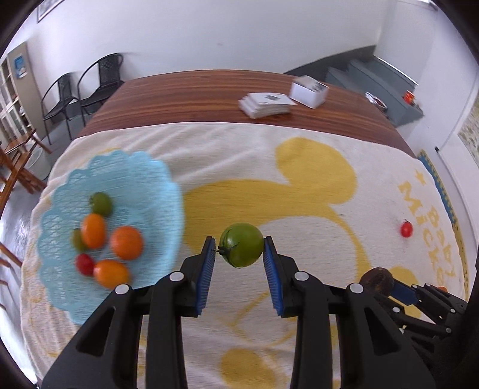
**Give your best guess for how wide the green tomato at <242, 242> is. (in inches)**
It measures about 1.1 in.

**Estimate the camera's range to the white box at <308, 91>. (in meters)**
Somewhere near 0.380 m.

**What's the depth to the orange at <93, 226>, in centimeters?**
It's 16.7 cm away.

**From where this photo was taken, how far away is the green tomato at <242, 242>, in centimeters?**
Maybe 10.8 cm.

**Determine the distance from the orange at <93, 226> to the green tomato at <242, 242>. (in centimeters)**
They're about 18.3 cm apart.

